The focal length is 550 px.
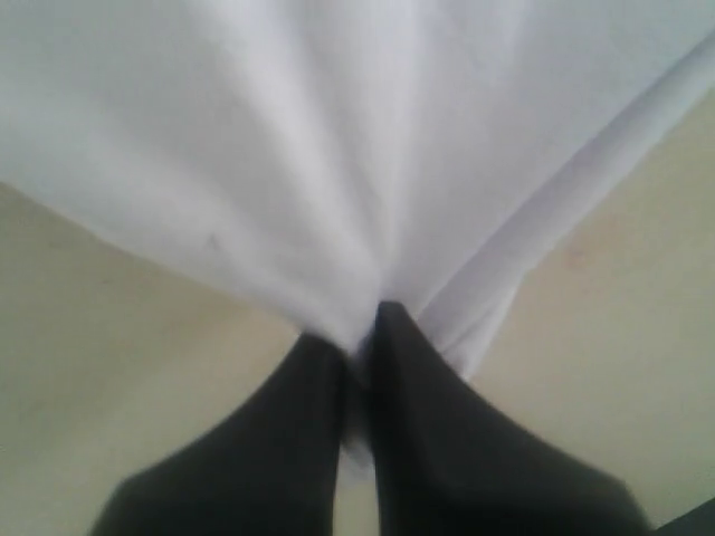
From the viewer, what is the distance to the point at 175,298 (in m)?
0.17

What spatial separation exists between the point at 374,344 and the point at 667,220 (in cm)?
13.3

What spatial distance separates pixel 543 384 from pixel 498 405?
0.02 meters

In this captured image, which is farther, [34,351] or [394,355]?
[34,351]

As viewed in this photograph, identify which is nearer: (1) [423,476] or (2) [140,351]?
(1) [423,476]

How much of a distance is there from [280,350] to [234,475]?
4.76 inches

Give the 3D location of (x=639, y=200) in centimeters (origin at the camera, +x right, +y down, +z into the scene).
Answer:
(9.6, -1.4, 18.7)

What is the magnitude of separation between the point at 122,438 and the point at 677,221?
0.672 ft

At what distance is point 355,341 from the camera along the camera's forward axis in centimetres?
11.9

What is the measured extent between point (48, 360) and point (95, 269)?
3.5cm

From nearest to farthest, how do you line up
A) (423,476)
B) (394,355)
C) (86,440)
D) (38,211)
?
(423,476), (394,355), (38,211), (86,440)

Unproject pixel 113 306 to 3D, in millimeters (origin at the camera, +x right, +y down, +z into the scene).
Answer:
(-72, 19, 164)

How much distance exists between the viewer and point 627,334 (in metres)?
0.22

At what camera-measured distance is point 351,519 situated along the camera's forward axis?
0.23 m

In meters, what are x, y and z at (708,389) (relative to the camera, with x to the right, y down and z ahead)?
(0.152, 0.063, 0.238)

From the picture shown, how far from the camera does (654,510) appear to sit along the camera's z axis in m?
0.28

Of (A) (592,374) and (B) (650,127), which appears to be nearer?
(B) (650,127)

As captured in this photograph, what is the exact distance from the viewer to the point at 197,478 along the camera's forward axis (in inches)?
2.47

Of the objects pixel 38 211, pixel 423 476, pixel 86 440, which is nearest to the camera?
pixel 423 476

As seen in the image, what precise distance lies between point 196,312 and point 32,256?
47mm

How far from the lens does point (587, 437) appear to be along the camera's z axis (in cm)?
23.9

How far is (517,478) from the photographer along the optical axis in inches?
2.50

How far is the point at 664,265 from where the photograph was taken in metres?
0.20
